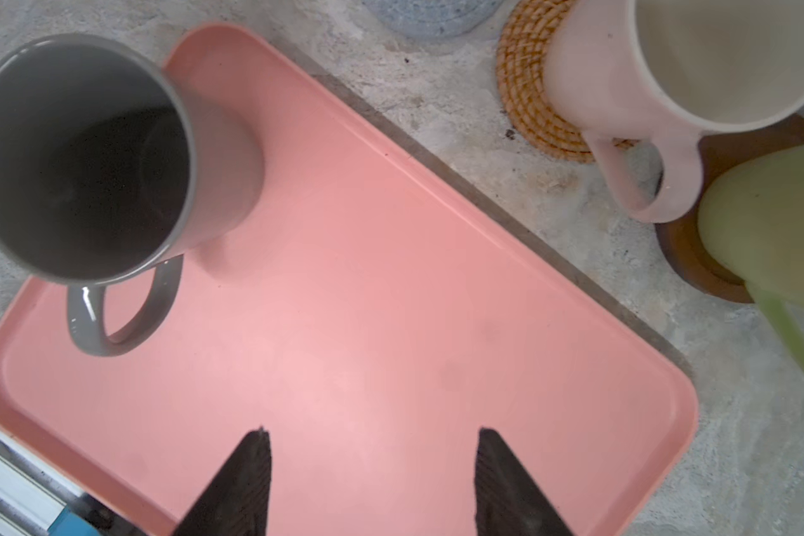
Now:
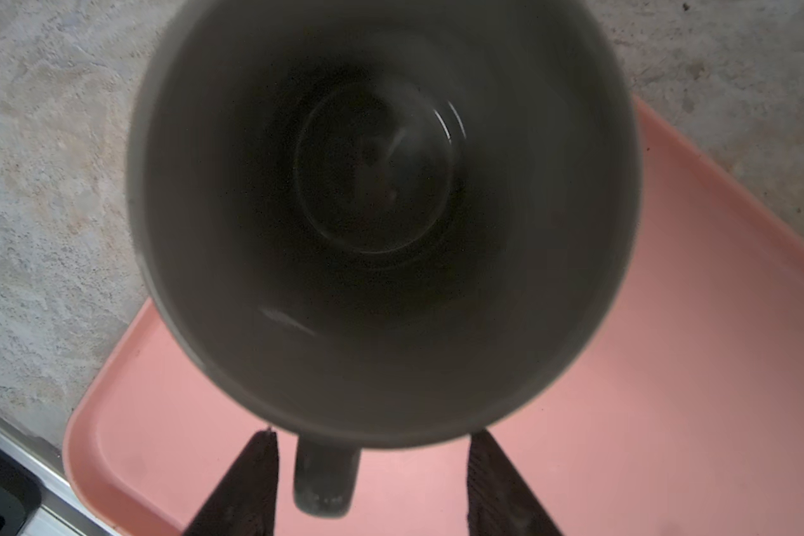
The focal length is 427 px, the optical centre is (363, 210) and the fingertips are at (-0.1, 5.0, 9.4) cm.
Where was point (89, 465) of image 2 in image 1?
out of view
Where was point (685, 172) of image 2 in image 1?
[408, 169]
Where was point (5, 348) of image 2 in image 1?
out of view
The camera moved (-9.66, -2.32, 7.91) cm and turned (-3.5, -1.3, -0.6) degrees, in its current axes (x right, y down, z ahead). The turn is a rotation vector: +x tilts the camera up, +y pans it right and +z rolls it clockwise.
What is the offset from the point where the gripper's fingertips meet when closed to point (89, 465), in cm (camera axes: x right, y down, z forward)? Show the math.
In image 1: out of view, so can't triangulate
Depth by eye ≈ 19.6 cm
Right of the camera ≈ -12.5 cm
Down from the camera ≈ 10.8 cm
Offset = (right, down, depth) − fingertips = (-12.5, 10.8, 19.6) − (-0.1, 5.0, 9.4) = (-12.4, 5.8, 10.2) cm
Between the fingers? no
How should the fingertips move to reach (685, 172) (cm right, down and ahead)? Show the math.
In image 1: (408, 169)
Lens distortion: small
With the camera's turn undone = (408, 169) rotated by (3.5, 1.3, 0.6) degrees = (419, 143)
Disparity in x = 419 − 685 = -266 px
Pixels from centre = 419 − 363 = 56 px
Depth = (focal length × move right − pixels from centre × move ahead) / disparity = (427 × (-9.66) − 56 × 7.91) / (-266) = (-4124.82 − 442.96) / (-266) = -4567.78 / (-266) = 17.2 cm
Right of the camera = (x − centre x) × depth / focal length = (685 − 363) × 17.2 / 427 = 13.0 cm
Down from the camera = (y − centre y) × depth / focal length = (172 − 210) × 17.2 / 427 = -1.5 cm
Offset = (right, down, depth) − fingertips = (13.0, -1.5, 17.2) − (-0.1, 5.0, 9.4) = (13.1, -6.5, 7.8) cm
Between the fingers? no
